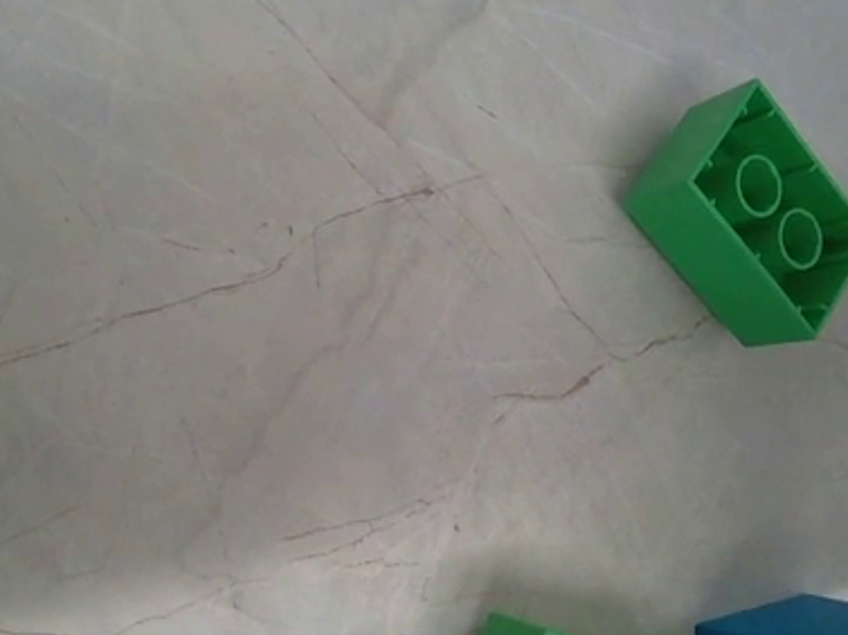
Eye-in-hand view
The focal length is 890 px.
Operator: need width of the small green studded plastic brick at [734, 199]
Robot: ~36 mm
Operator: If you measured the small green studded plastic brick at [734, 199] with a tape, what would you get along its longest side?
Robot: ~52 mm
